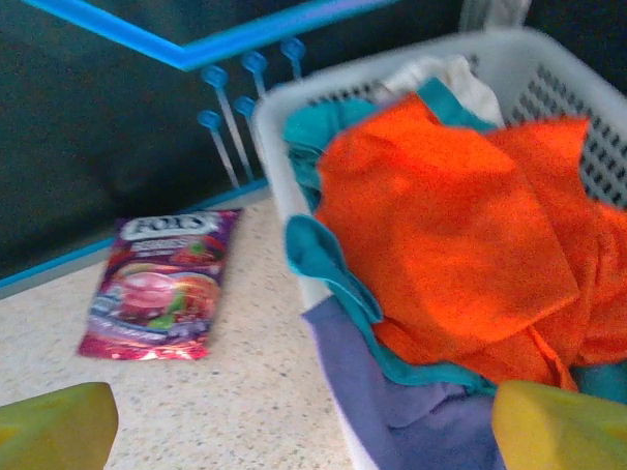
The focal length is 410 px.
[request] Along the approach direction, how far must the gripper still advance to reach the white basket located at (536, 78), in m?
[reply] 0.312
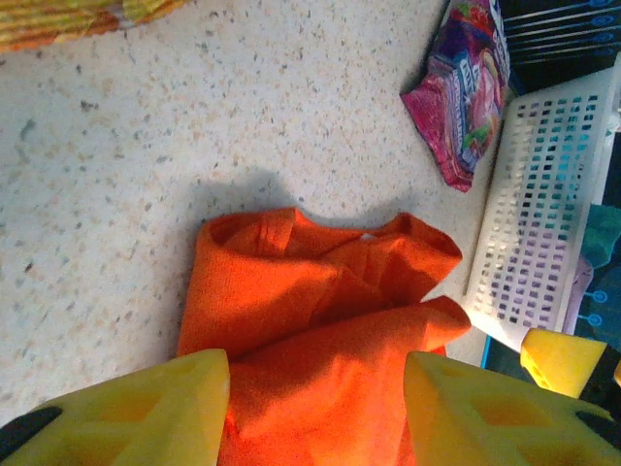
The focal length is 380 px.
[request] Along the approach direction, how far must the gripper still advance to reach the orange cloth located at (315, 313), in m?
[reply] 0.085
